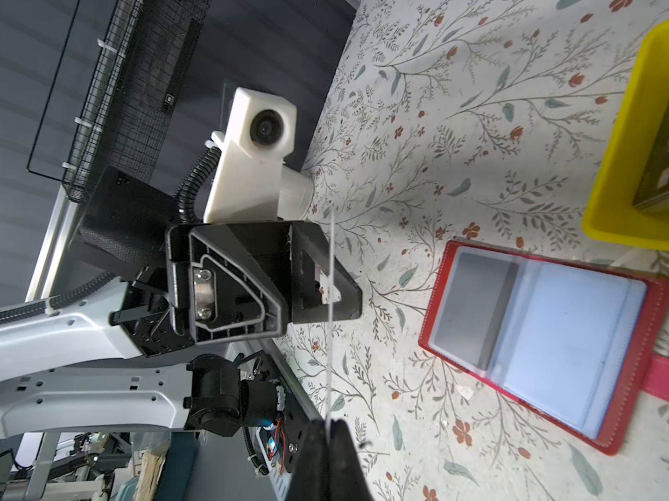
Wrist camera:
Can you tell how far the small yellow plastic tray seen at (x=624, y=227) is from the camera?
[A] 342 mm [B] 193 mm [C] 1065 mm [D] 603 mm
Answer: B
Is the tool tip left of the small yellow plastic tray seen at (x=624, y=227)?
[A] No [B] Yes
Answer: B
